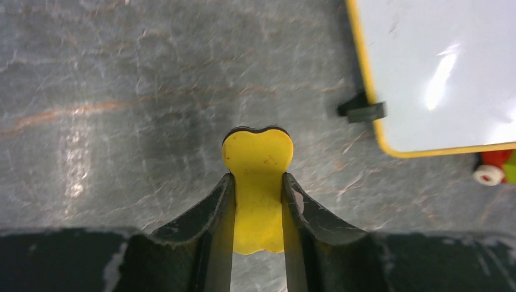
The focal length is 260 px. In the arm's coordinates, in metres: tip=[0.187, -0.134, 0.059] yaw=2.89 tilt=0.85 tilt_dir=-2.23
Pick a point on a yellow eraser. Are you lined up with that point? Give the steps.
Yellow eraser: at (258, 152)
Where the gripper would land if lowered straight down: (258, 179)
Offset right in the image ~ -0.004 m
Offset up in the image ~ 0.016 m
Image right, in the arm's axes = (cos(yaw), sin(yaw)) = (cos(2.89), sin(2.89)) = (-0.969, 0.249)
Image up, in the arm's axes = (-sin(yaw), cos(yaw)) = (-0.249, -0.969)
Move = offset right * image right + offset up * image up = -0.004 * (-0.969, 0.249) + 0.016 * (-0.249, -0.969) = (0.000, -0.017) m
Goal = tip + move = (0.187, -0.134) + (0.000, -0.017) = (0.187, -0.151) m
Length of the move = sqrt(0.000**2 + (-0.017)**2) = 0.017 m
Lined up (within 0.02 m)? 0.017 < 0.02, so yes
